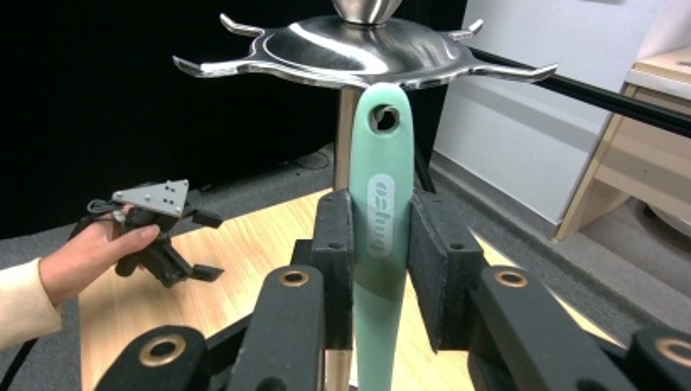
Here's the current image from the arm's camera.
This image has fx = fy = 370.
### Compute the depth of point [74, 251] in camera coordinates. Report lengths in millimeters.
It's 412 mm away.

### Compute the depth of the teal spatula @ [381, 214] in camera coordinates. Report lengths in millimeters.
It's 99 mm away.

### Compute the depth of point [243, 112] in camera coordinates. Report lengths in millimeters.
It's 1461 mm away.

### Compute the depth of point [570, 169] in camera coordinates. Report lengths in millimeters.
It's 1369 mm away.

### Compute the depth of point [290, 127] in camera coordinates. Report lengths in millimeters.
It's 1626 mm away.

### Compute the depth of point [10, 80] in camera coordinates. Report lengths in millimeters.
It's 1022 mm away.

